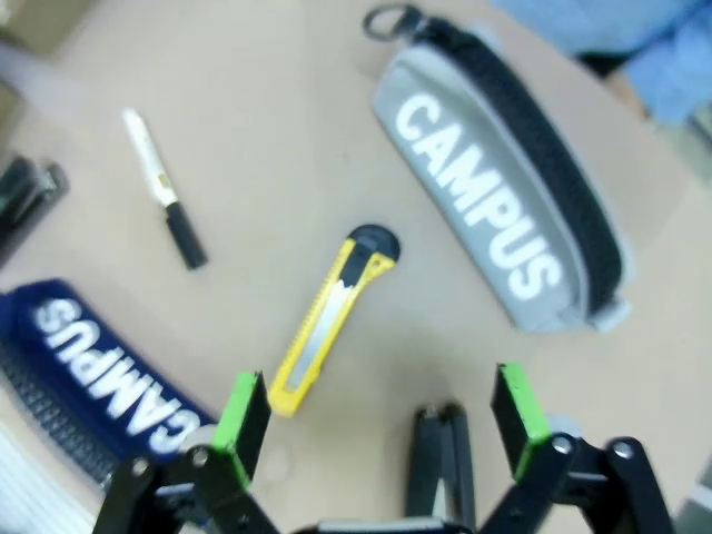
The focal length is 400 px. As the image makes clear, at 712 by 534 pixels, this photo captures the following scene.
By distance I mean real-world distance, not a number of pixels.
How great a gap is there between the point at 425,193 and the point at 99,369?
266 mm

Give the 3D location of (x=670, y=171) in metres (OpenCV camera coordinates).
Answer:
(0.295, -0.097, 0.290)

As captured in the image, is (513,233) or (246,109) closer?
(513,233)

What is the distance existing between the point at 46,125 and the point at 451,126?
0.353 metres

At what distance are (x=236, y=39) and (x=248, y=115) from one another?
7.7 cm

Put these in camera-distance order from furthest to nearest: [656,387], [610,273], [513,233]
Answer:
[656,387] → [513,233] → [610,273]

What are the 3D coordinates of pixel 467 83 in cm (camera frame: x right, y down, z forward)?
(6.3, -10.7, 20.5)

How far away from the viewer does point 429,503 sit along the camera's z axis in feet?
0.802

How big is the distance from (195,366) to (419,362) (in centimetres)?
16.1

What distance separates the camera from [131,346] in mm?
271

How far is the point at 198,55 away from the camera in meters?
0.284

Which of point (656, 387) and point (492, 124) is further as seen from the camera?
point (656, 387)

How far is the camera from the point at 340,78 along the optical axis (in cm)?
28.6

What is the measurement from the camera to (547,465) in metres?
0.081

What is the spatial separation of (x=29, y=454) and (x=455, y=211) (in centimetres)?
43.2

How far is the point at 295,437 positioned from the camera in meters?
0.271

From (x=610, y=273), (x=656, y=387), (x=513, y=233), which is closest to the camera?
(x=610, y=273)

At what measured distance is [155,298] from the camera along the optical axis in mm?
274

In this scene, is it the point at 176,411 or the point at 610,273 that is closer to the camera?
the point at 610,273

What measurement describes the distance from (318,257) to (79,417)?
197mm

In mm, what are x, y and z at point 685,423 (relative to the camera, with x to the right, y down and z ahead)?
(312, 140, 273)

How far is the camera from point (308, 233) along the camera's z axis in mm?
279

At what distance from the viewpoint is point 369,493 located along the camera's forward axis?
0.884ft
